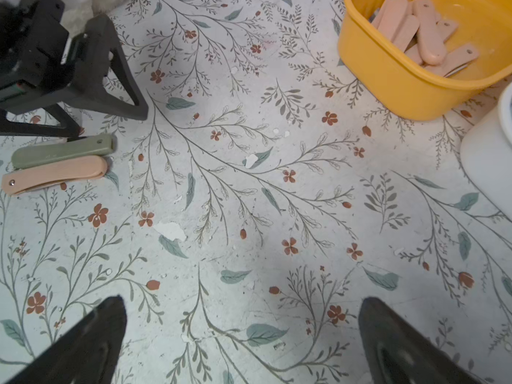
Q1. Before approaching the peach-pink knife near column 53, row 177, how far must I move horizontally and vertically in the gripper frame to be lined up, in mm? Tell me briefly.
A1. You'd move 187 millimeters left and 24 millimeters down.

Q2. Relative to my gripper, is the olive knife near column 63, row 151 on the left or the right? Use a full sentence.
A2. The olive knife near column 63, row 151 lies to the gripper's left.

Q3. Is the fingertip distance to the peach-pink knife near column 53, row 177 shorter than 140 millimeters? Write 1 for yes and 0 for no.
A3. 0

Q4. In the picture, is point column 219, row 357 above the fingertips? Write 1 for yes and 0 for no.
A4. 0.

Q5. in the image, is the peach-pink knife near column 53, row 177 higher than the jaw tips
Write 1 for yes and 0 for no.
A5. 1.

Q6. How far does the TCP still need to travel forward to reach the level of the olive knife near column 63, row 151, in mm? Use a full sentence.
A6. The fingertips would draw level with the olive knife near column 63, row 151 after a forward move of 169 millimeters.

